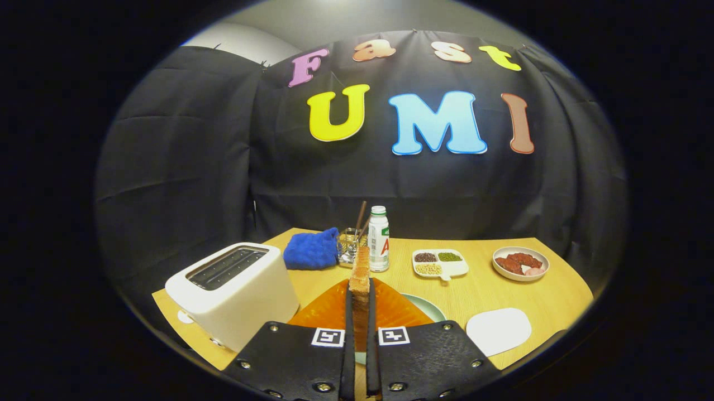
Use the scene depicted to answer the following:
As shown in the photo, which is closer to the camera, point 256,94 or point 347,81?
point 347,81

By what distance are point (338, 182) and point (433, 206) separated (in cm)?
40.1

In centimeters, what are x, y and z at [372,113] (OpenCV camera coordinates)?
(6.3, -41.3, 67.4)

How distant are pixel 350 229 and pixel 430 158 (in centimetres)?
40.5

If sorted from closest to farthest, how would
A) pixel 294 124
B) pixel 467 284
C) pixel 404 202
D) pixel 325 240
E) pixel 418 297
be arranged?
pixel 418 297 < pixel 467 284 < pixel 325 240 < pixel 404 202 < pixel 294 124

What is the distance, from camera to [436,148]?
596mm

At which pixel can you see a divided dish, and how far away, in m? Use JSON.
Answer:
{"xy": [458, 269], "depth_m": 0.415}

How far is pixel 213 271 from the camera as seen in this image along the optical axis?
180mm

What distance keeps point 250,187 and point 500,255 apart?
1.284 metres

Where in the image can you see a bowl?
(520, 274)

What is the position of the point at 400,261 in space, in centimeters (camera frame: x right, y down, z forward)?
(13.3, 21.6, 52.3)

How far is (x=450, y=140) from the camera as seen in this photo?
0.570 m

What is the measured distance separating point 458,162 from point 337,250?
1.770 ft

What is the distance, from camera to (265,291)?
20.5 centimetres

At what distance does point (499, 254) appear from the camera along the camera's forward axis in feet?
1.438

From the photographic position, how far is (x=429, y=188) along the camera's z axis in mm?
634

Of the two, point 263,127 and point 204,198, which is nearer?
point 204,198

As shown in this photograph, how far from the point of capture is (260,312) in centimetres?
17.8

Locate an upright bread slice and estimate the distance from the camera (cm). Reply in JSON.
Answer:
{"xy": [360, 273], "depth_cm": 13.3}

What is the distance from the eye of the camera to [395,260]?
53.4 cm

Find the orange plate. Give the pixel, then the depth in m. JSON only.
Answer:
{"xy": [390, 309], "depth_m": 0.086}
